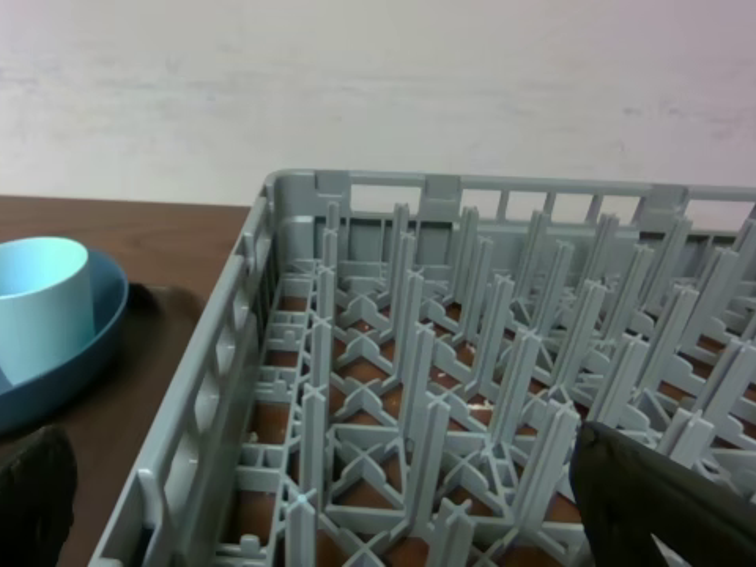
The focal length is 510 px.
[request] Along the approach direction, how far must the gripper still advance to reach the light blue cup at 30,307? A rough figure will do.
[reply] Approximately 18 cm.
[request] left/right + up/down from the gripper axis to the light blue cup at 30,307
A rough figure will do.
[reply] Left 16 cm, then down 6 cm.
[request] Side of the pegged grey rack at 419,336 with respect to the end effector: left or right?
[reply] Right.
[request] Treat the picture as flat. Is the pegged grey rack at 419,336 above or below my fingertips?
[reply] Above.
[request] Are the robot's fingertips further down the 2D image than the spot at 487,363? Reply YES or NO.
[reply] YES.
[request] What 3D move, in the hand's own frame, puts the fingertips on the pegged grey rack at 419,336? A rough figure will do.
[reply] Right 5 cm, then down 6 cm, then forward 16 cm.
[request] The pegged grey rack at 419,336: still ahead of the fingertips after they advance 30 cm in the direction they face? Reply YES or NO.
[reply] NO.
